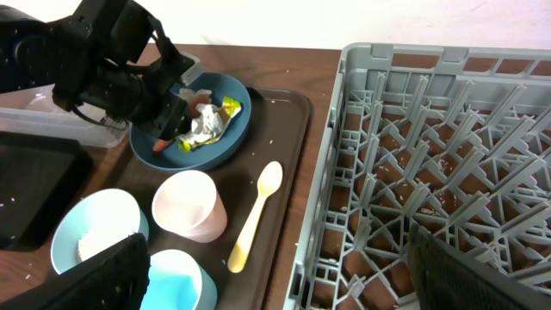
Could you work out how far sideways the hand must move to line up with the grey rack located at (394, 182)? Answer in millimetres. No need to be exact. Reply in plain English.
163 millimeters to the right to line up with the grey rack.
Along the approach axis, how far is the grey rack ahead of the jaws? Answer in millimetres. No need to be exact. Tell me briefly.
I'd say 256 millimeters.
